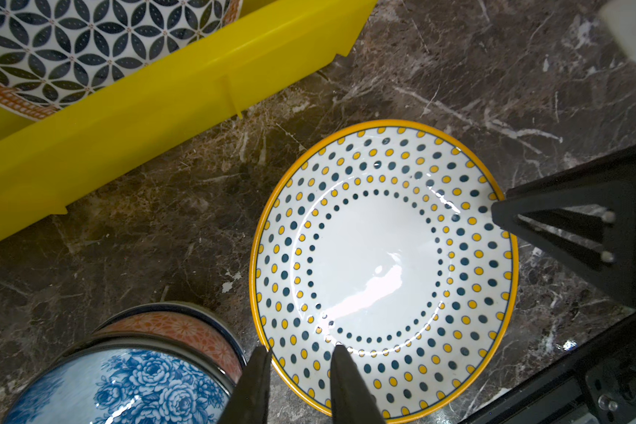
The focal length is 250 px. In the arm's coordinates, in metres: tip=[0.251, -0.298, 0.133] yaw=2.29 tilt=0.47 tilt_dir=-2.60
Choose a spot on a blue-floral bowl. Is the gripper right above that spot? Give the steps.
Blue-floral bowl: at (121, 390)
Going straight down, the gripper lands at: (285, 291)
Error right in the picture ≈ -0.108 m
Error up in the picture ≈ -0.053 m
Picture right, in the arm's axes = (cos(yaw), sin(yaw)) = (cos(2.29), sin(2.29)) = (-0.659, 0.752)
Picture up, in the arm's axes = (-sin(yaw), cos(yaw)) = (-0.752, -0.659)
Move = error right × picture right + error up × picture up = -0.108 × (-0.659, 0.752) + (-0.053) × (-0.752, -0.659) = (0.111, -0.046) m
New position = tip + move = (0.251, -0.298) + (0.111, -0.046) = (0.362, -0.344) m
Length of the move = √(0.111² + (-0.046)²) = 0.120 m
Lined up (within 0.02 m)? 0.120 ≥ 0.02, so no
